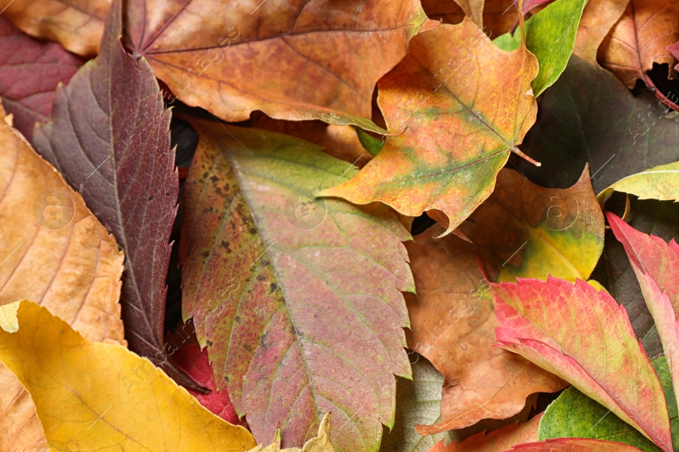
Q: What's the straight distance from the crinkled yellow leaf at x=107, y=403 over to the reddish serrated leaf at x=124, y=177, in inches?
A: Around 2.8 inches, point to point.
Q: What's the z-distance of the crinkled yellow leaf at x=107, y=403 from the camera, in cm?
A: The depth is 28.7 centimeters.
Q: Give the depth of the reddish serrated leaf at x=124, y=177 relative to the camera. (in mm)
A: Approximately 307 millimeters.
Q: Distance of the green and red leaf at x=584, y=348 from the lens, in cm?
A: It's about 26.9 centimeters away.
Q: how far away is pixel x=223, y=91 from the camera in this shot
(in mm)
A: Close to 308 millimeters.
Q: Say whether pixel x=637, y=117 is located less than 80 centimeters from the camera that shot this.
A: yes
